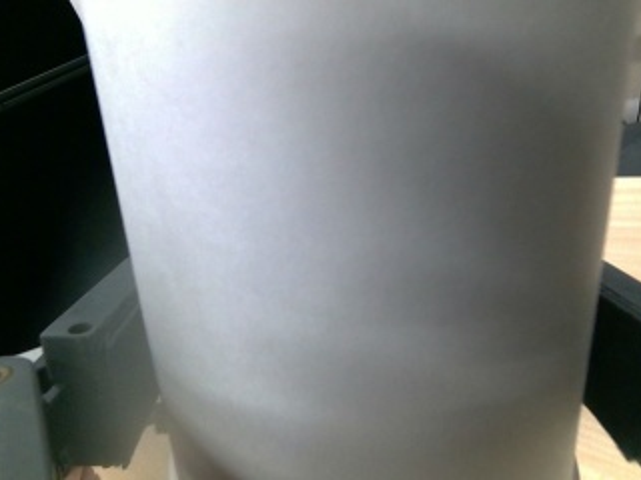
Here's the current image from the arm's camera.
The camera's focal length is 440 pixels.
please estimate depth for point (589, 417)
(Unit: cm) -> Somewhere near 27.6 centimeters.
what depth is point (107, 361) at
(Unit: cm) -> Approximately 6.4 centimeters.
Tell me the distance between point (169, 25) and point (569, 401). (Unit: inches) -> Around 2.8 inches, point to point.
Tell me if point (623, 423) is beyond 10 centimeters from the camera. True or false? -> false
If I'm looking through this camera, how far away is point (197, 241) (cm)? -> The depth is 5.1 centimeters.
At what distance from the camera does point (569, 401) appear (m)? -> Close to 0.064 meters.
